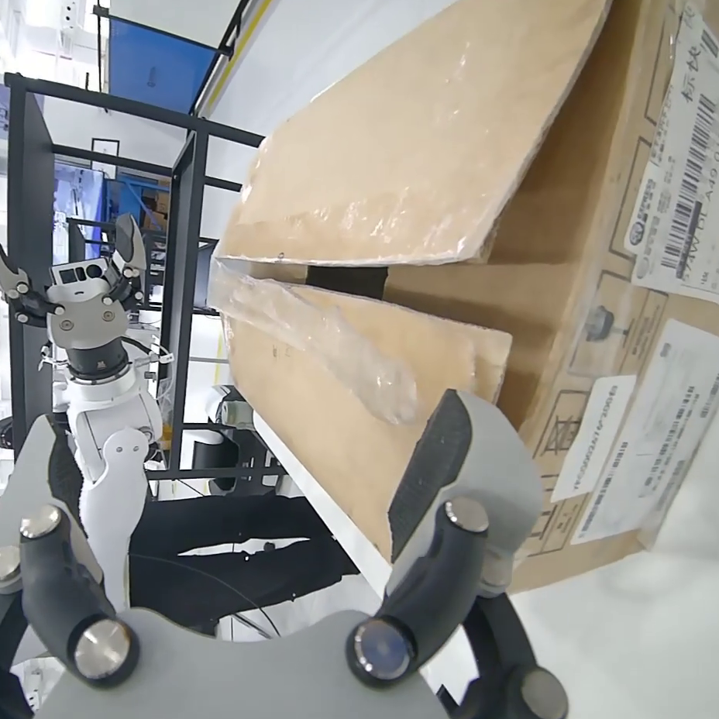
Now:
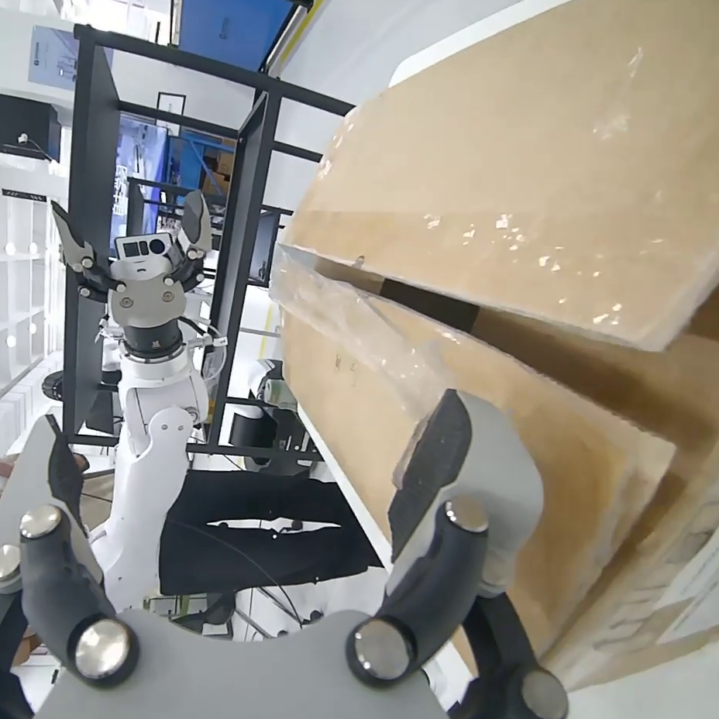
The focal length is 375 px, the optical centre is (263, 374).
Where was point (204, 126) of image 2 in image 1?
[139, 165]
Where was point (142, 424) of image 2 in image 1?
[96, 449]
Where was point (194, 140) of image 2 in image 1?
[131, 182]
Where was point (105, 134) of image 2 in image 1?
[41, 177]
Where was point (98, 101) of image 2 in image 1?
[31, 145]
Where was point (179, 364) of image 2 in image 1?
[127, 383]
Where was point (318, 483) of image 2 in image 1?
[285, 500]
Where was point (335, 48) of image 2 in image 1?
[260, 89]
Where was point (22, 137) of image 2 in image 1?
out of view
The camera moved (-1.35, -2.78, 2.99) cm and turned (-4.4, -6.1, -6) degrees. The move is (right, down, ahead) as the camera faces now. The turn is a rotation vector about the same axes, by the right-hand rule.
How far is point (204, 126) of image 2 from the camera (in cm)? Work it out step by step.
In image 1: (139, 165)
Lens distortion: too large to triangulate
Depth ≈ 98.2 cm
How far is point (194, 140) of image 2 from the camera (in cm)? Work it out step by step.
In image 1: (131, 182)
Lens distortion: too large to triangulate
Depth ≈ 376.5 cm
